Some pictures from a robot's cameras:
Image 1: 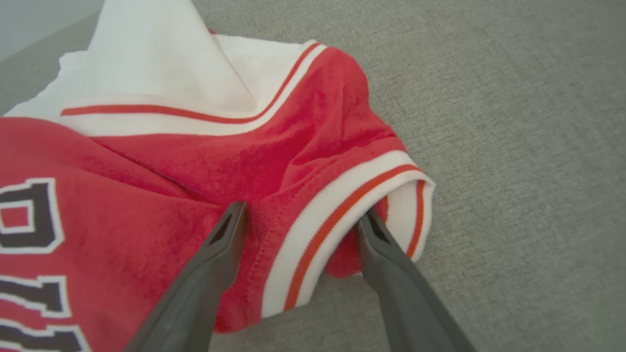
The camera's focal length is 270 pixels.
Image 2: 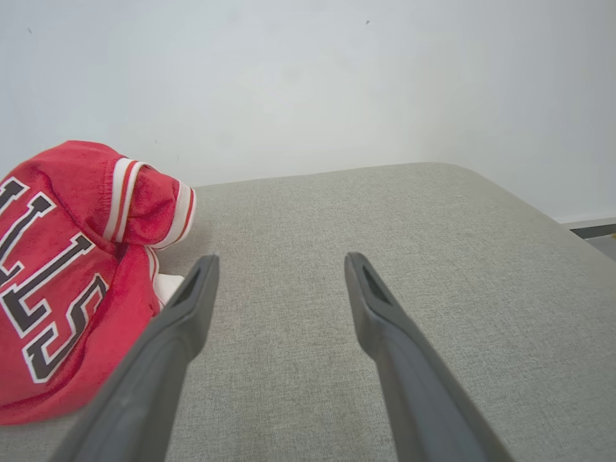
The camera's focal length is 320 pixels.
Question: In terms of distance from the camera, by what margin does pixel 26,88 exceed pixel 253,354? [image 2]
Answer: 32.5 cm

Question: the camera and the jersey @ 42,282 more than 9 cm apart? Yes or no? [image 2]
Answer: yes

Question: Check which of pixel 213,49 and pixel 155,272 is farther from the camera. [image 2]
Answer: pixel 213,49

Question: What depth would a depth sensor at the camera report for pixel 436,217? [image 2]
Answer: 35.7 cm

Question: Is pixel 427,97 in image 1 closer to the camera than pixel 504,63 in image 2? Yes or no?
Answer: yes

